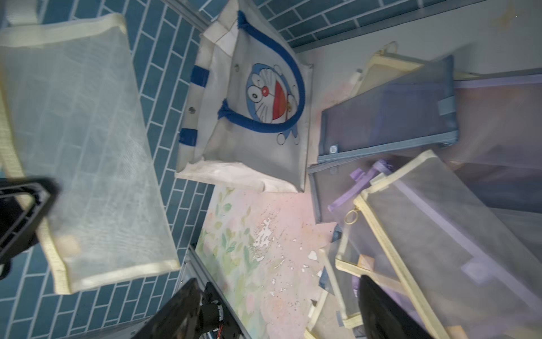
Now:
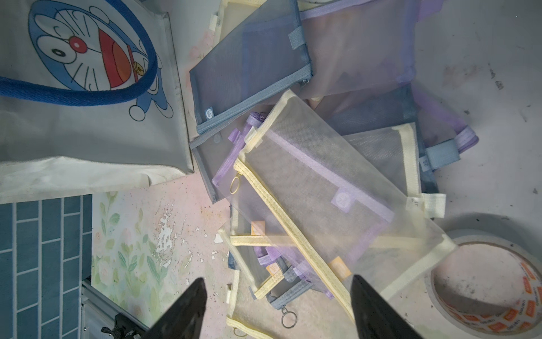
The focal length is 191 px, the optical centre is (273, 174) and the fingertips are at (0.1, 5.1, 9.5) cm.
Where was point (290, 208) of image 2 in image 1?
[408, 257]
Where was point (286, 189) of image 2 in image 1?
[407, 239]
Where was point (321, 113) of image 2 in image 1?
[463, 179]
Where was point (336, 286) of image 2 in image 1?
out of view
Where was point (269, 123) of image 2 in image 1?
[400, 173]
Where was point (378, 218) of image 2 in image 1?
[523, 306]
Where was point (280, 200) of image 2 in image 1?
[398, 246]
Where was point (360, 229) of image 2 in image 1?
[494, 308]
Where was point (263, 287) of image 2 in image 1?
[354, 319]
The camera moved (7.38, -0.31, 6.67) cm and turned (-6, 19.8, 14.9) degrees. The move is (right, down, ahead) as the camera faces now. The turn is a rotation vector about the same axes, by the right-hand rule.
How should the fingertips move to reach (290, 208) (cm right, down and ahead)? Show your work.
Same point in image 1: (408, 257)
Lens distortion: small
Without the rotation = (408, 257) rotated by (6, -19.8, -14.9) degrees = (335, 201)
Shift in x = 335 - 290 = 45 px
Pixels from centre = 335 - 273 = 62 px
Depth = (focal length * move right - pixels from centre * move ahead) / shift = (191 * 7.38 - 62 * 6.67) / 45 = (1409.58 - 413.54) / 45 = 996.04 / 45 = 22.1 cm
Right of the camera ~ 2.0 cm
Down from the camera ~ 3.6 cm
From the fingertips = (right, down, depth) - fingertips = (2.0, 3.6, 22.1) - (0.1, 5.1, 9.5) = (1.9, -1.5, 12.6) cm
If I closed now, would that point be between the fingertips? no
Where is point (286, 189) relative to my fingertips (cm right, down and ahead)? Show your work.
Same point in image 1: (407, 239)
Lens distortion: small
Without the rotation = (407, 239) rotated by (6, -19.8, -14.9) degrees = (331, 187)
Shift in x = 331 - 286 = 45 px
Pixels from centre = 331 - 273 = 58 px
Depth = (focal length * move right - pixels from centre * move ahead) / shift = (191 * 7.38 - 58 * 6.67) / 45 = (1409.58 - 386.86) / 45 = 1022.72 / 45 = 22.7 cm
Right of the camera = (x - centre x) * depth / focal length = (286 - 273) * 22.7 / 191 = 1.5 cm
Down from the camera = (y - centre y) * depth / focal length = (189 - 174) * 22.7 / 191 = 1.8 cm
From the fingertips = (right, down, depth) - fingertips = (1.5, 1.8, 22.7) - (0.1, 5.1, 9.5) = (1.4, -3.3, 13.2) cm
If I closed now, would that point be between the fingertips? no
